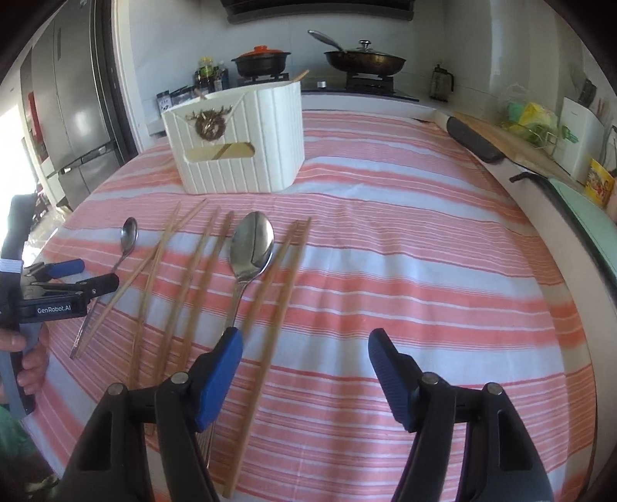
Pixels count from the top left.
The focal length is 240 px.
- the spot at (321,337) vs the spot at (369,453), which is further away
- the spot at (321,337)
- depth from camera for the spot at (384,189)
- approximately 26.2 cm
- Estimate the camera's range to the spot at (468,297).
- approximately 15.8 cm
